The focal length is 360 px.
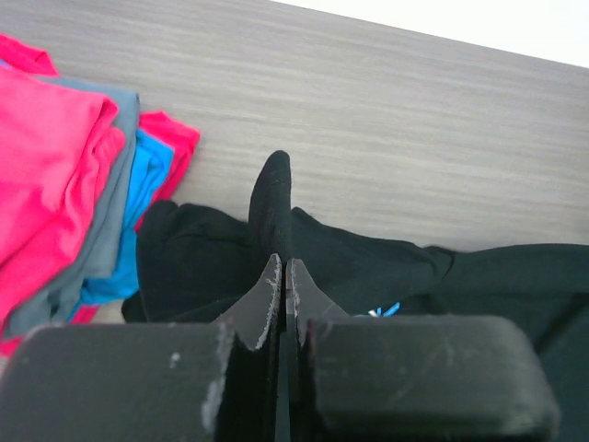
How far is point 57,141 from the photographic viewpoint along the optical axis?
24.2 cm

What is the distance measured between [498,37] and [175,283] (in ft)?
1.733

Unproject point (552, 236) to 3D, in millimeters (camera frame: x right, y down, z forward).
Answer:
(289, 15, 402)

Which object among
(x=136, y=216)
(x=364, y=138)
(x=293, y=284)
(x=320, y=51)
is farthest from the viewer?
(x=320, y=51)

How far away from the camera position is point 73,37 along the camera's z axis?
37.9 centimetres

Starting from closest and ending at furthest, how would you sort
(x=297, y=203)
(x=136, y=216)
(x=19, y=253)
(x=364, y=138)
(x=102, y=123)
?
(x=19, y=253), (x=102, y=123), (x=136, y=216), (x=297, y=203), (x=364, y=138)

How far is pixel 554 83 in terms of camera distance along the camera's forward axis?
0.495m

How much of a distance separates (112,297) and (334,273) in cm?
17.3

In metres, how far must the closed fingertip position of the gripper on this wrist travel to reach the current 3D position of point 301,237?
0.153

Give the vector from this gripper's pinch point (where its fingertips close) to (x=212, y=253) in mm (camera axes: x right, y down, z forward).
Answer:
(-62, 6, 137)

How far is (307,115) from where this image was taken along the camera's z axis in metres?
0.398

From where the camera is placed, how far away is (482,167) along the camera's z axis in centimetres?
41.8

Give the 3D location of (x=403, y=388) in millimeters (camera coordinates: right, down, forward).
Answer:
(9, 14, 31)

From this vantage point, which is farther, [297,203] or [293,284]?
[297,203]

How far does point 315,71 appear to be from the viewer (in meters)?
0.423

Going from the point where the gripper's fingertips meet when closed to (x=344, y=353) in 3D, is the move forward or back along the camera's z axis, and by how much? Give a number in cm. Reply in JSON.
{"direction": "back", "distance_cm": 11.7}

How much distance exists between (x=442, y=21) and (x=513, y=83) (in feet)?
0.416

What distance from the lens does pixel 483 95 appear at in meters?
0.460

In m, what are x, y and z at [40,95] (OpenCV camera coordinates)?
(-0.178, -0.089, 0.250)

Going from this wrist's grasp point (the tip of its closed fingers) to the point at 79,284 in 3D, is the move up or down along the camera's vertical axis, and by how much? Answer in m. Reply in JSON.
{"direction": "down", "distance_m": 0.025}

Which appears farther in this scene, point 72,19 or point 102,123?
point 72,19

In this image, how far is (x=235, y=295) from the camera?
10.90 inches

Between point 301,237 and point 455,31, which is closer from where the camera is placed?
point 301,237

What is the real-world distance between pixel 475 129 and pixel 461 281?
209 millimetres

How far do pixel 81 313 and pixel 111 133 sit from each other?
0.137 metres

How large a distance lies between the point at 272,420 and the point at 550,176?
487 mm

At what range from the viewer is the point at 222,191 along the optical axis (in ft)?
1.143
